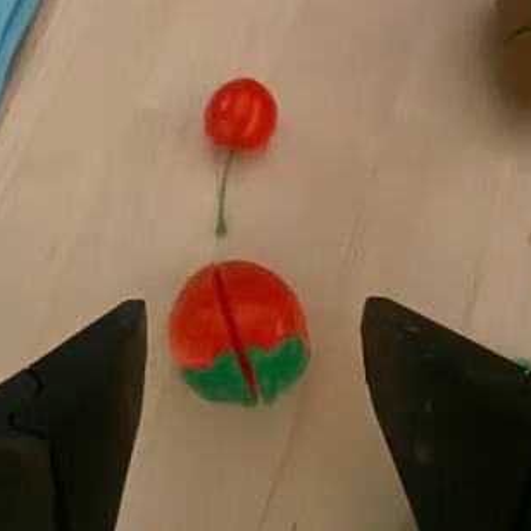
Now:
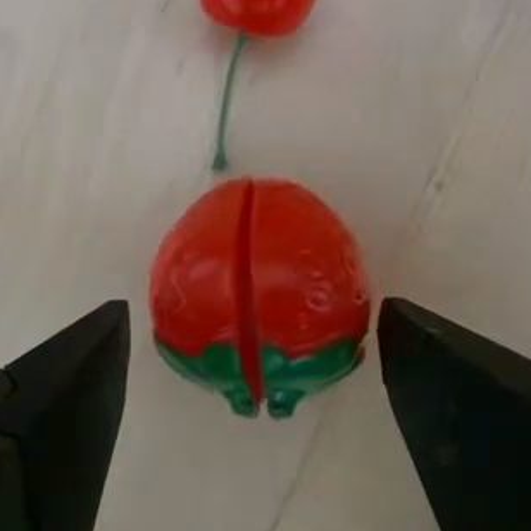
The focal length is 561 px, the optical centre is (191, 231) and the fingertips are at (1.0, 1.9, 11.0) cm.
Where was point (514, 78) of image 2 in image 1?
[396, 176]
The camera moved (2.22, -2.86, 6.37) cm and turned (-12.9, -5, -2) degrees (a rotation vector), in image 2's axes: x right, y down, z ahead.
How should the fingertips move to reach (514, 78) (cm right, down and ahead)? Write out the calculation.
Same point in image 1: (396, 176)
Lens distortion: small
With the camera's turn undone = (396, 176) rotated by (12.9, 5, 2) degrees = (470, 47)
Shift in x = 470 - 514 = -44 px
Pixels from centre = 470 - 191 = 279 px
Depth = (focal length * move right - pixels from centre * move ahead) / shift = (561 * 2.22 - 279 * 6.37) / (-44) = (1245.42 - 1777.23) / (-44) = -531.81 / (-44) = 12.1 cm
Right of the camera = (x - centre x) * depth / focal length = (514 - 191) * 12.1 / 561 = 7.0 cm
Down from the camera = (y - centre y) * depth / focal length = (78 - 231) * 12.1 / 561 = -3.3 cm
From the fingertips = (right, down, depth) - fingertips = (7.0, -3.3, 12.1) - (1.0, 1.9, 11.0) = (6.0, -5.2, 1.1) cm
If I closed now, would that point be between the fingertips? no
